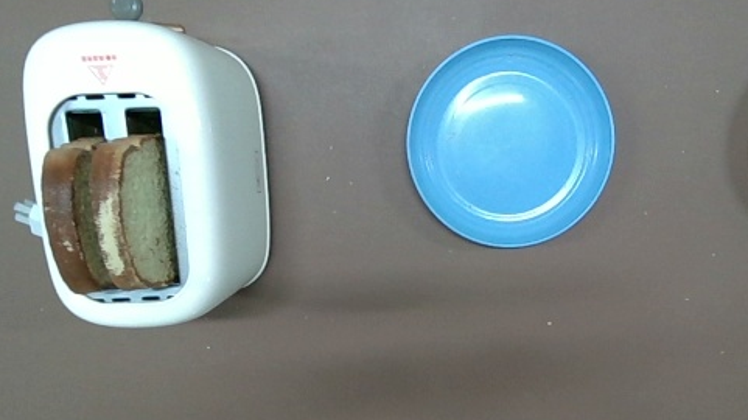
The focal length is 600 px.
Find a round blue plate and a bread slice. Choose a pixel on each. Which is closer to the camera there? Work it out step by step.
Round blue plate: at (509, 125), depth: about 58.4 cm
Bread slice: at (129, 181), depth: about 39.0 cm
Compare the depths: 39.0 < 58.4
Answer: bread slice
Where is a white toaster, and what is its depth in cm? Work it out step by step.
Location: (112, 78)
Edge pixels: (143, 22), (143, 325)
Size in pixels = 325 - 22 = 303 px
Physical size: about 21.8 cm
Depth = focal length * physical size / size in pixels = 600 * 21.8 / 303 = 43.2 cm
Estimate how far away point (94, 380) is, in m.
0.62
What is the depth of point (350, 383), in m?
0.63
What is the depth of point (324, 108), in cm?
58.2
